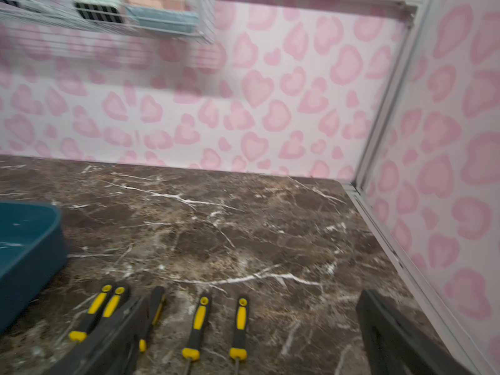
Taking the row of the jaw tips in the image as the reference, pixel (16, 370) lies below it.
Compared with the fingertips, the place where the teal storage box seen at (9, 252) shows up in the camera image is higher.
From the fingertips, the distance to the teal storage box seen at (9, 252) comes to 39.8 centimeters.
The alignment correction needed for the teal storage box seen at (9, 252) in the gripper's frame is 34.3 centimeters to the left and 11.9 centimeters down.
